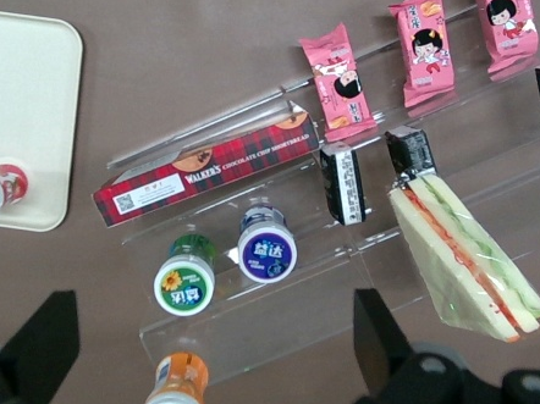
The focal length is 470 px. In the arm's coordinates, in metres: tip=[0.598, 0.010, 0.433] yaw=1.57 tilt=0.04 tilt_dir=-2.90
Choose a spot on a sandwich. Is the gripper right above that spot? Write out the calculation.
Sandwich: at (481, 293)
Where the gripper would land: (245, 156)
Gap right in the picture ≈ 0.186 m
Gap up in the picture ≈ -0.096 m
Picture right, in the arm's axes = (cos(yaw), sin(yaw)) = (cos(1.57), sin(1.57)) = (0.001, 1.000)
Picture up, in the arm's axes = (-sin(yaw), cos(yaw)) = (-1.000, 0.001)
Move = gap right × picture right + gap up × picture up = 0.186 × (0.001, 1.000) + (-0.096) × (-1.000, 0.001) = (0.096, 0.186) m
Goal = tip + move = (0.598, 0.010) + (0.096, 0.186) = (0.694, 0.196) m
Distance to move = √(0.096² + 0.186²) = 0.209 m
Lined up (within 0.02 m)? 0.209 ≥ 0.02, so no
